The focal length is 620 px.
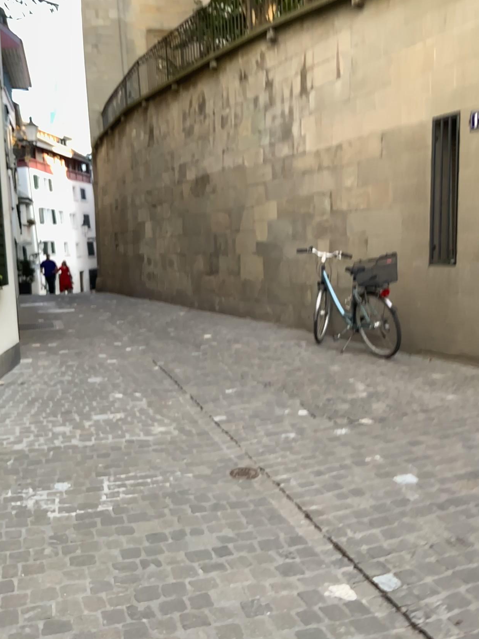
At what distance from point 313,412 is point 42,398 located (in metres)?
2.17

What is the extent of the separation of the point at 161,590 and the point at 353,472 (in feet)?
5.01

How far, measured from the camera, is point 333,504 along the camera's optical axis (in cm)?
317

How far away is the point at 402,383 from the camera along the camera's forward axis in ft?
16.4

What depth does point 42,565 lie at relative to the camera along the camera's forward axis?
2547 mm

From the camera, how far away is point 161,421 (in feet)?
15.2

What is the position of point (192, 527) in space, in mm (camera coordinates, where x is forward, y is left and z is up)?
(2916, 218, -968)

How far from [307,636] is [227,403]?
2.85 m

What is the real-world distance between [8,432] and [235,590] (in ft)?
7.86

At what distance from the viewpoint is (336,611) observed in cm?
226

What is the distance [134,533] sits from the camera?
284 cm

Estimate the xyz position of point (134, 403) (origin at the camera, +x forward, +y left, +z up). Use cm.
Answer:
(498, 84, -67)

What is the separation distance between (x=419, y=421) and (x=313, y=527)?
1562 millimetres

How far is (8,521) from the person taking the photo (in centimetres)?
295

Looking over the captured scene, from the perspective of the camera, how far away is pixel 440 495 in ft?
10.5

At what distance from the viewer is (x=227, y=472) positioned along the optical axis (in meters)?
3.66

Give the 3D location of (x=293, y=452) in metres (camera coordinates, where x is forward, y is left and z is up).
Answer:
(3.98, -0.34, -0.85)
